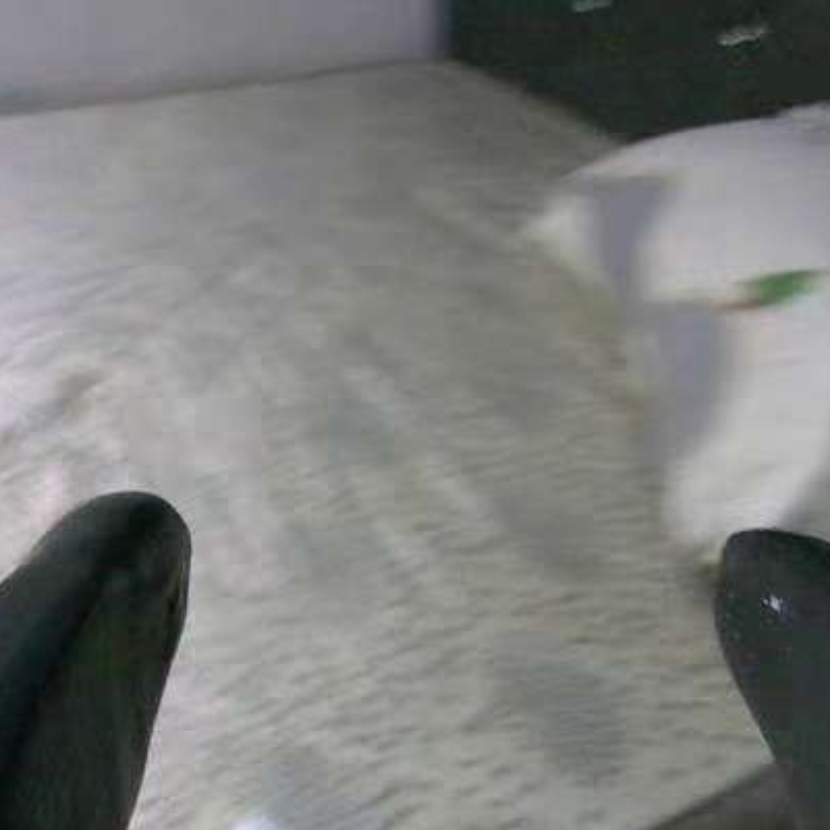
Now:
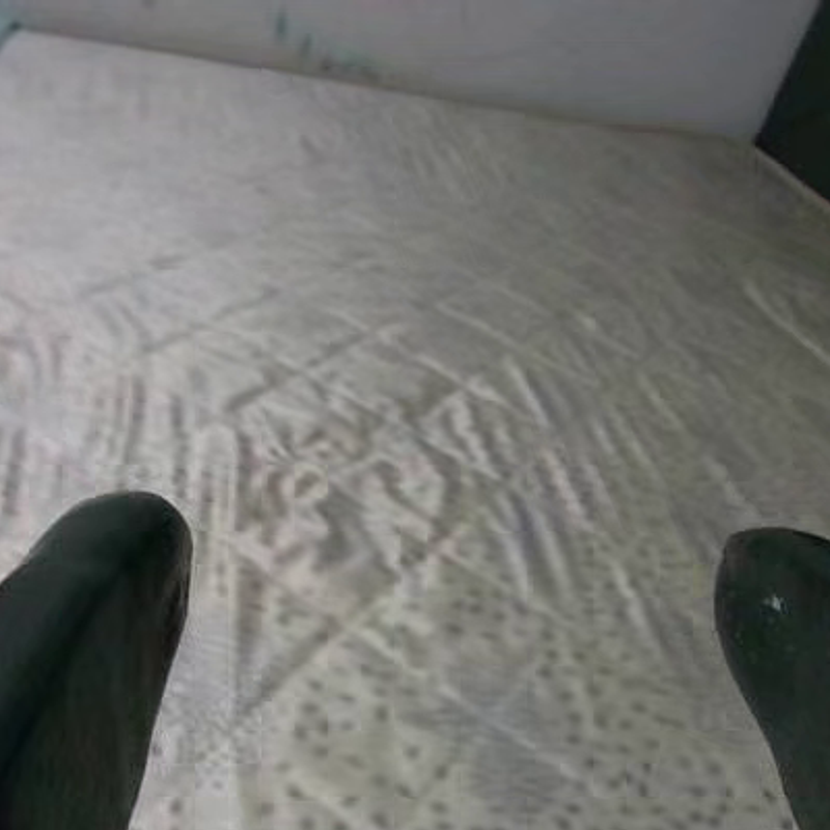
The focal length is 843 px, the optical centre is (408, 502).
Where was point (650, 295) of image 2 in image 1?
[312, 231]
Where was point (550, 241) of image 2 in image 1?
[213, 209]
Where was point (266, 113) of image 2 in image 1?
out of view
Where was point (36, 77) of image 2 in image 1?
out of view
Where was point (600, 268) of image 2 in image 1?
[262, 220]
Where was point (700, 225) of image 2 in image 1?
[375, 148]
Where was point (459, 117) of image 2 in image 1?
[132, 115]
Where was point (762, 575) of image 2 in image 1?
on the gripper
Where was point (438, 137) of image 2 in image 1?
[106, 142]
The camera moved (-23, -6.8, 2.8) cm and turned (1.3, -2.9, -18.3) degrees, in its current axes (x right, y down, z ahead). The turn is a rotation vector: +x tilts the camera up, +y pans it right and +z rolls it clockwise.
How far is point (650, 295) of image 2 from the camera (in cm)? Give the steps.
Match in image 1: (312, 231)
Lens distortion: small
With the camera's turn undone = (312, 231) rotated by (-1.3, 2.9, 18.3) degrees = (441, 243)
Shift in x = 441 - 650 = -209 px
Pixels from centre = 441 - 408 = 33 px
Depth = (focal length × move right - pixels from centre × move ahead) / shift = (843 × (-23) - 33 × 2.8) / (-209) = (-19389 - 92.4) / (-209) = -19481.4 / (-209) = 93.2 cm
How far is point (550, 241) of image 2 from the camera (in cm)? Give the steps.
Match in image 1: (213, 209)
Lens distortion: small
With the camera's turn undone = (213, 209) rotated by (-1.3, 2.9, 18.3) degrees = (355, 193)
Shift in x = 355 - 550 = -195 px
Pixels from centre = 355 - 408 = -53 px
Depth = (focal length × move right - pixels from centre × move ahead) / shift = (843 × (-23) - (-53) × 2.8) / (-195) = (-19389 - (-148.4)) / (-195) = -19240.6 / (-195) = 98.7 cm
